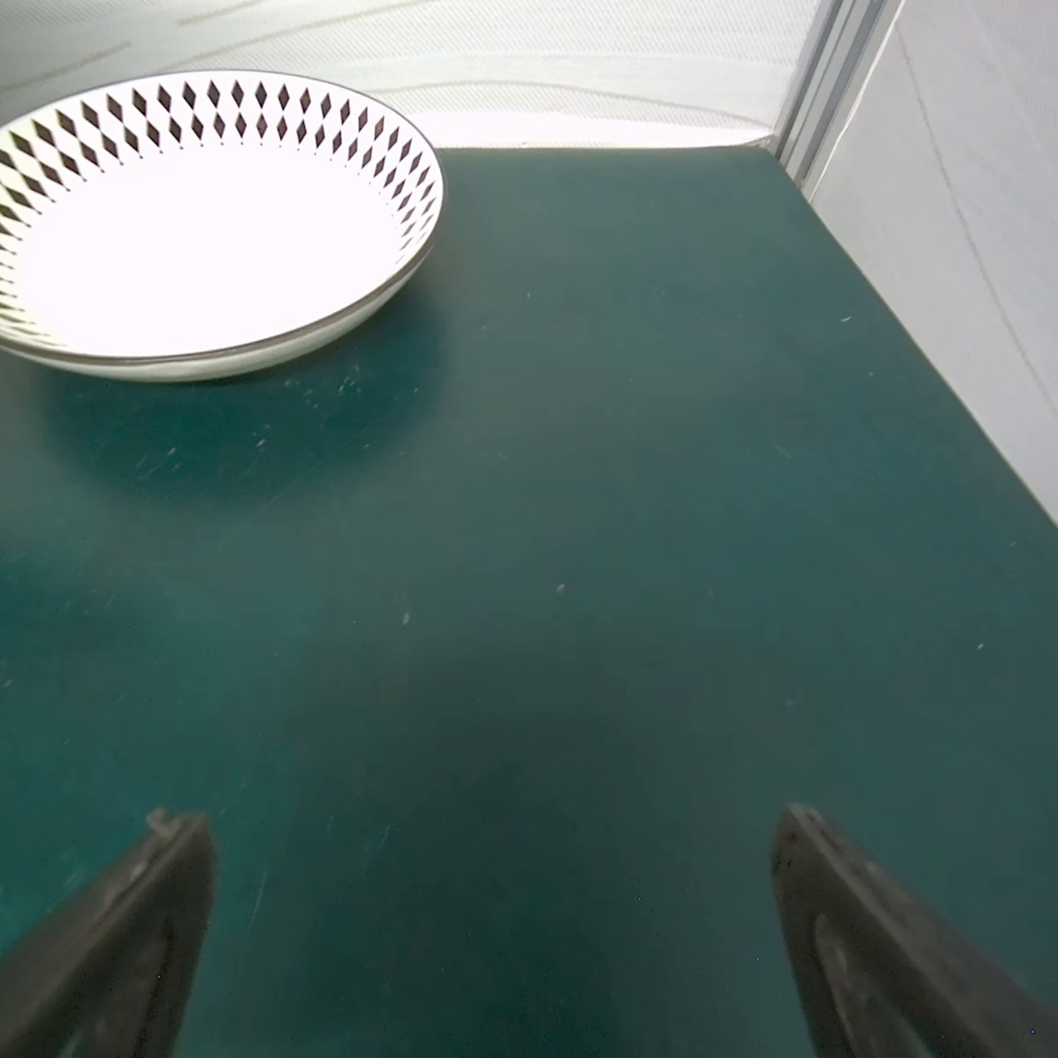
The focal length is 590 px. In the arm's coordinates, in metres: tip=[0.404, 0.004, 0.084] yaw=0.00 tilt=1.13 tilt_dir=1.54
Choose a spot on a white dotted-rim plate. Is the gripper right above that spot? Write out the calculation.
White dotted-rim plate: at (179, 220)
Where the gripper would land: (466, 917)
Error right in the picture ≈ -0.159 m
Error up in the picture ≈ 0.284 m
Picture right, in the arm's axes = (cos(yaw), sin(yaw)) = (cos(0.00), sin(0.00)) = (1.000, 0.000)
Picture up, in the arm's axes = (-sin(yaw), cos(yaw)) = (0.000, 1.000)
Move = error right · picture right + error up · picture up = -0.159 · (1.000, 0.000) + 0.284 · (0.000, 1.000) = (-0.159, 0.284) m
New position = tip + move = (0.404, 0.004) + (-0.159, 0.284) = (0.245, 0.288) m
Distance to move = √((-0.159)² + 0.284²) = 0.325 m
Lined up (within 0.02 m)? 0.325 ≥ 0.02, so no
